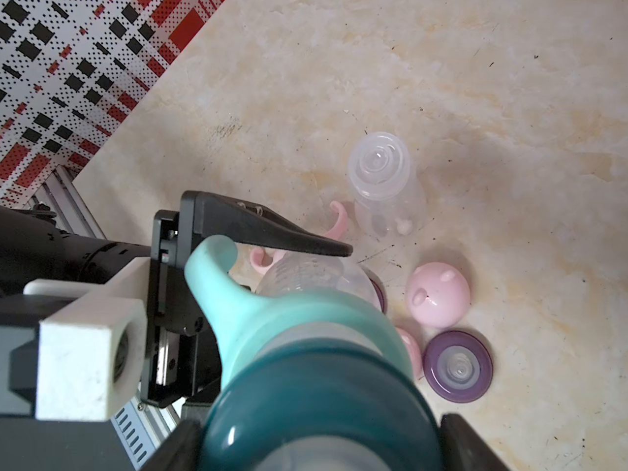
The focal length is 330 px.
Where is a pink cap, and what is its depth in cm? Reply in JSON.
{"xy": [436, 286], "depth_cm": 33.1}
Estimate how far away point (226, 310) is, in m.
0.123
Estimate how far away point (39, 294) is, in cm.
12.9
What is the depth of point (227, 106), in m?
0.526
